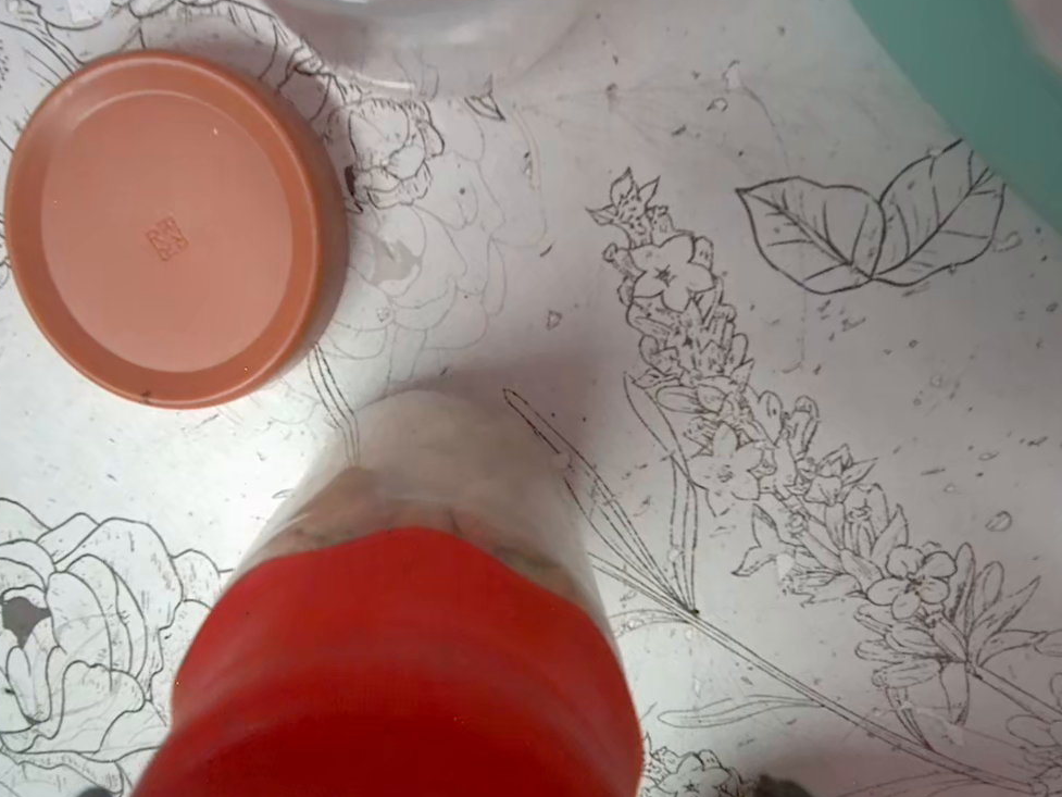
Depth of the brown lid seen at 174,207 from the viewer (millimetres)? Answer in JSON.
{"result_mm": 179}

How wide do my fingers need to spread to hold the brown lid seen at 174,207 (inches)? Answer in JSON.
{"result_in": 3.3}

